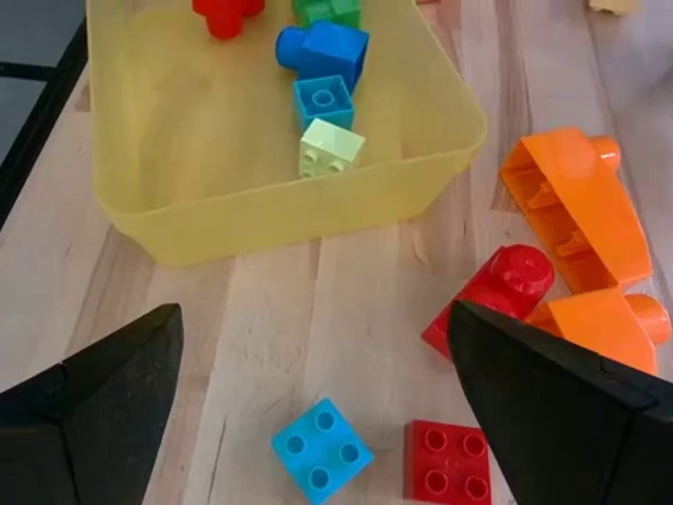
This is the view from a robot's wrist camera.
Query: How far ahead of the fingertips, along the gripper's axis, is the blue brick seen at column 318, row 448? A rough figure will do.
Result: 5 cm
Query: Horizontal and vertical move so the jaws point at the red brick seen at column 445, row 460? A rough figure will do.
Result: right 6 cm, down 9 cm
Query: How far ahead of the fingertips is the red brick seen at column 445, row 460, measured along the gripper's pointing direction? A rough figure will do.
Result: 5 cm
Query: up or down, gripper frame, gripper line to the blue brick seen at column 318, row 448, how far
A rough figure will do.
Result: down 9 cm
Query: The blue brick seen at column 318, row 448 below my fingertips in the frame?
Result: yes
